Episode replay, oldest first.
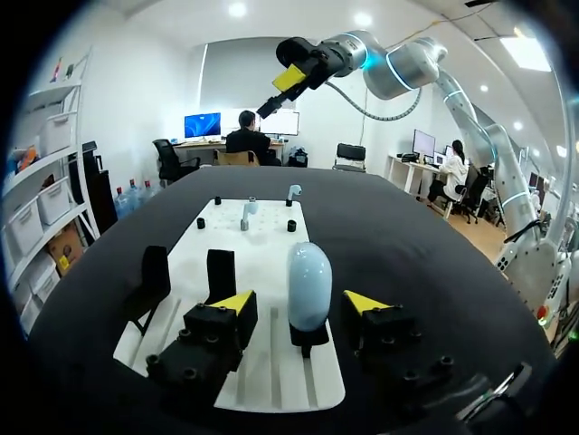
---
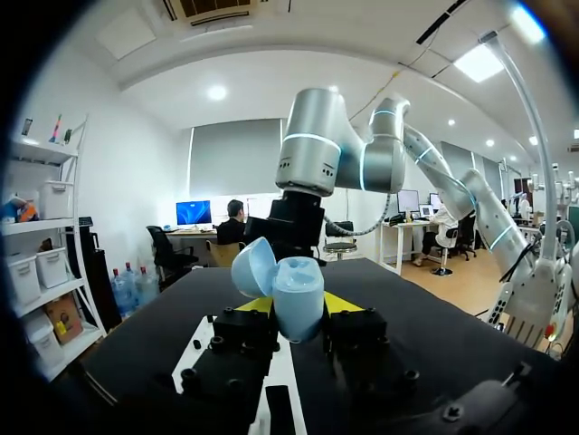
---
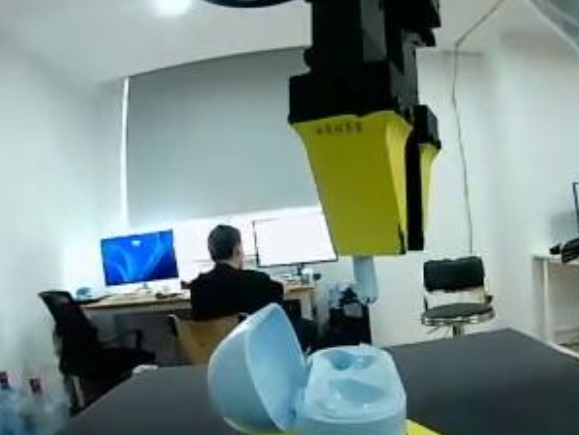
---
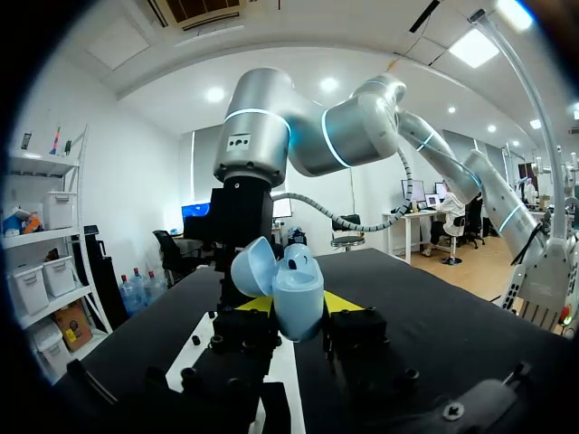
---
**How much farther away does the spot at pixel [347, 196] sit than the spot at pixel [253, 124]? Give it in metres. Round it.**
Close to 2.6 m.

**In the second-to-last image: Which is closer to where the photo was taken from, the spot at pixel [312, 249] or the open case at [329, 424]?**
The open case at [329, 424], by the look of it.

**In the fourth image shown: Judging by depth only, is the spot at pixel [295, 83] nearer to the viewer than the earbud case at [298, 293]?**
no

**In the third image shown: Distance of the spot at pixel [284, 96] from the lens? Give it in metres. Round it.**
3.0 m from the camera.

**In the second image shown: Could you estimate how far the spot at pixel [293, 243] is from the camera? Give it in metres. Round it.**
The spot at pixel [293, 243] sits about 0.3 m away.

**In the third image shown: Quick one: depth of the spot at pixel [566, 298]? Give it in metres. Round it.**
Looks like 2.4 m.

